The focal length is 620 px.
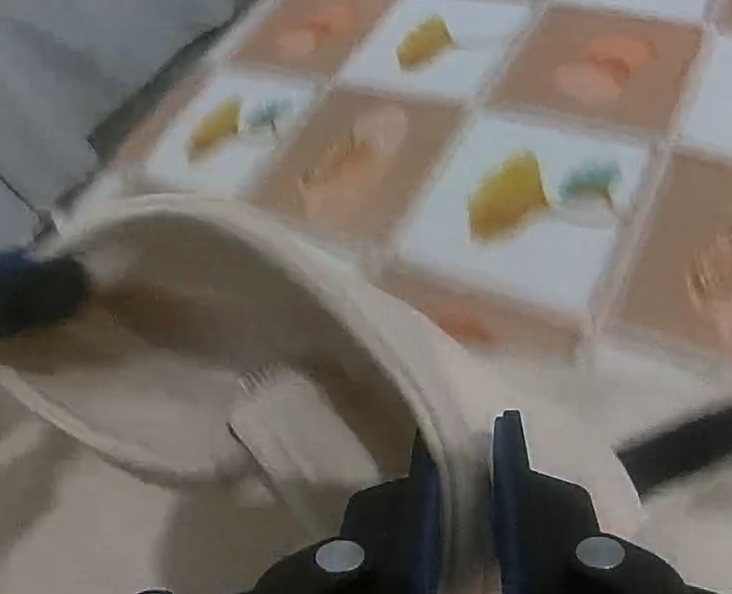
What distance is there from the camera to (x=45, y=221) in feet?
4.71

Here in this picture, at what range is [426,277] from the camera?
0.26 meters

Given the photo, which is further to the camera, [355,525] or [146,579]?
[146,579]

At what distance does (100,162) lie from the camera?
1.41 m

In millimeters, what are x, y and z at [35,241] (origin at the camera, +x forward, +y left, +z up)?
(1418, 858, 138)

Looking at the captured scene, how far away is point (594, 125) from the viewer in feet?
0.88

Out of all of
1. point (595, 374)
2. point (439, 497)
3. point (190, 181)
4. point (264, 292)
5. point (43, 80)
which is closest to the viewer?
point (439, 497)

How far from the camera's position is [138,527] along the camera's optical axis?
8.97 inches

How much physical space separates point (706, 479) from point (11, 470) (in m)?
0.31

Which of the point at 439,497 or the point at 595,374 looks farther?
the point at 595,374

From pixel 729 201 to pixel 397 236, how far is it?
0.482 feet

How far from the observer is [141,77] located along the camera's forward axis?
58.73 inches

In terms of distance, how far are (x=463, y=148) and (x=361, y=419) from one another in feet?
0.60

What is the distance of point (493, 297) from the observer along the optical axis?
0.24m

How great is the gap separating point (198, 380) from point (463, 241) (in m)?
0.13

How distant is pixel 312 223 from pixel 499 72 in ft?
0.42

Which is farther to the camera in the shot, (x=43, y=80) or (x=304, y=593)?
(x=43, y=80)

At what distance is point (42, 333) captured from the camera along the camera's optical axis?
0.17 m

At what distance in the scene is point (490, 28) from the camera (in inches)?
13.12

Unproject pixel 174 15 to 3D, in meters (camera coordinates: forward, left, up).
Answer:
(1.458, 0.530, 0.733)

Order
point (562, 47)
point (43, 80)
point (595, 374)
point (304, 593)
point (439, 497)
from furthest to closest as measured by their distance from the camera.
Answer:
point (43, 80), point (562, 47), point (595, 374), point (439, 497), point (304, 593)

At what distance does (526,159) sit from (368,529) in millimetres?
222

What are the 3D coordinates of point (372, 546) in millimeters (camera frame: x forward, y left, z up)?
(84, 0, -36)
